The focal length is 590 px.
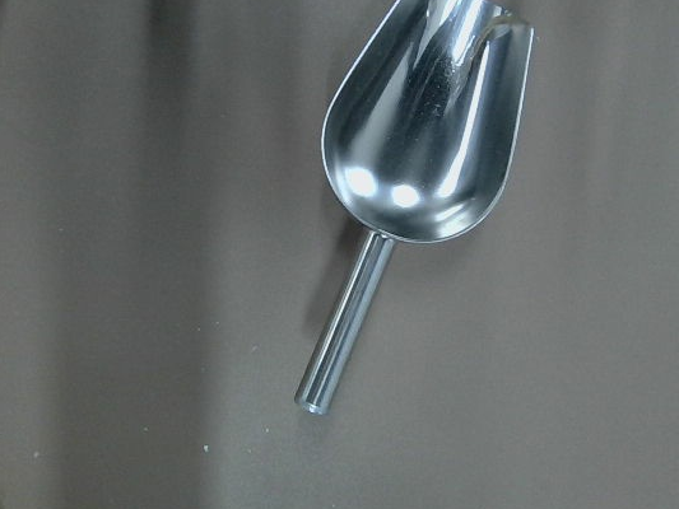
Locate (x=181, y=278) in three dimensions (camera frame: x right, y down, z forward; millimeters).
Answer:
(-89, 13, 334)

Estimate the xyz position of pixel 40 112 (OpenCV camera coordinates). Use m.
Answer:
(-0.164, -0.078, 0.321)

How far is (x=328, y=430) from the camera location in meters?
0.347

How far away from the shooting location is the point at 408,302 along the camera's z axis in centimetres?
34.0

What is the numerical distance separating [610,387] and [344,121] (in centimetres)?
22.3

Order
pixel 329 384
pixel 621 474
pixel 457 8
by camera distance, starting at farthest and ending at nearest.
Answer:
1. pixel 621 474
2. pixel 457 8
3. pixel 329 384

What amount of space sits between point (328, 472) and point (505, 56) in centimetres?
25.4

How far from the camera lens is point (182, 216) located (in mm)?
331

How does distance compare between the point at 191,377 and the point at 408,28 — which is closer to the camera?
the point at 408,28

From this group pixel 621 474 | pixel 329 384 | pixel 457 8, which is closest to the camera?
pixel 329 384

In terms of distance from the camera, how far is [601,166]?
33.6 cm

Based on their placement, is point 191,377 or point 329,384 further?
point 191,377

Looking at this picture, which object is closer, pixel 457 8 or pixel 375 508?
pixel 457 8

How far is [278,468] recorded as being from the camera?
13.74 inches

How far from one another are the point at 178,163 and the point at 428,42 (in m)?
0.150

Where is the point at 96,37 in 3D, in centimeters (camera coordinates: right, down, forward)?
(-13.2, -11.8, 31.8)

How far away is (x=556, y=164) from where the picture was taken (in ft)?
1.099

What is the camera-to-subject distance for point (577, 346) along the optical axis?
347 mm

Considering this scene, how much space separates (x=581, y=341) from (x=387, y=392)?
118 millimetres

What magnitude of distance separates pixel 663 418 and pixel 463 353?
12.9 cm

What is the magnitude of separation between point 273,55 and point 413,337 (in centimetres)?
17.8

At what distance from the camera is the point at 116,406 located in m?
0.341

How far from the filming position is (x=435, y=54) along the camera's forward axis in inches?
12.03
